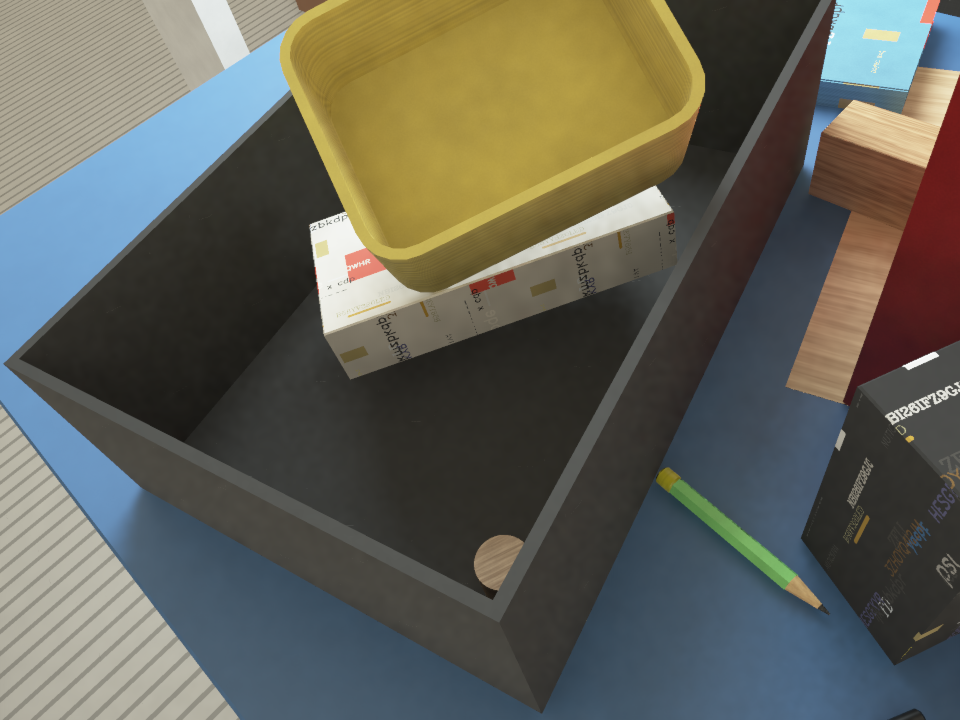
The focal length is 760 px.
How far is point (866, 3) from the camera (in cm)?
56.5
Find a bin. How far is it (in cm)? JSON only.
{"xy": [488, 119], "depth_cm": 38.6}
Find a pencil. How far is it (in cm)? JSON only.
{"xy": [737, 537], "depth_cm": 35.2}
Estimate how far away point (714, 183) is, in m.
0.503
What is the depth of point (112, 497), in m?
0.439
